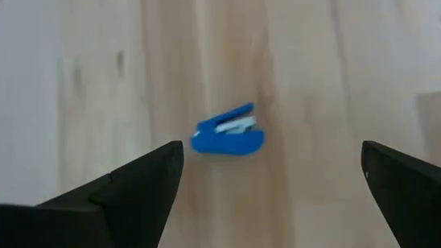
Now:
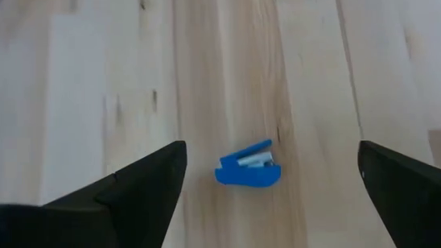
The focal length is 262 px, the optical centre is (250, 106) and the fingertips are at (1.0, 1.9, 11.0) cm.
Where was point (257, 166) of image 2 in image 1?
[237, 132]
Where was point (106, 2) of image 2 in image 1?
out of view
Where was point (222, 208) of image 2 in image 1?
[198, 177]
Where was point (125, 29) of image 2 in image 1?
out of view
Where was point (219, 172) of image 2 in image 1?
[195, 140]
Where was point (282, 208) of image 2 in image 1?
[264, 177]
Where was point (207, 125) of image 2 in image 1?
[181, 89]
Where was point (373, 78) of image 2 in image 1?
[362, 43]
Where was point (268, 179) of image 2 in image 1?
[249, 146]
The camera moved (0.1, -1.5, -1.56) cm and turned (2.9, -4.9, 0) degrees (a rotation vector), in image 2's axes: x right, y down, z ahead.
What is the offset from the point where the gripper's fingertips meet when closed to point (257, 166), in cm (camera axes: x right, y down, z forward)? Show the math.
Same point in image 1: (237, 132)
Lens distortion: small
Corrected for the turn = (237, 132) rotated by (-2.9, 4.9, 0) degrees = (259, 145)
Parallax in y = 145 - 166 = -21 px
Pixels from centre = 145 - 106 = 39 px
Depth = (focal length * move down - pixels from centre * move ahead) / parallax = (262 * (-1.5) - 39 * (-1.56)) / (-21) = (-393 - (-60.84)) / (-21) = -332.16 / (-21) = 15.8 cm
Right of the camera = (x - centre x) * depth / focal length = (257 - 250) * 15.8 / 262 = 0.4 cm
Down from the camera = (y - centre y) * depth / focal length = (166 - 106) * 15.8 / 262 = 3.6 cm
From the fingertips = (right, down, depth) - fingertips = (0.4, 3.6, 15.8) - (1.0, 1.9, 11.0) = (-0.6, 1.7, 4.8) cm
Between the fingers? no
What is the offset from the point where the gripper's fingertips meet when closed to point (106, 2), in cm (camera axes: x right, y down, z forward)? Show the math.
Same point in image 1: out of view, so can't triangulate
Depth by eye: about 20.1 cm
Right of the camera: about -11.2 cm
Down from the camera: about -8.1 cm
From the fingertips = (right, down, depth) - fingertips = (-11.2, -8.1, 20.1) - (1.0, 1.9, 11.0) = (-12.2, -10.0, 9.1) cm
Between the fingers? no
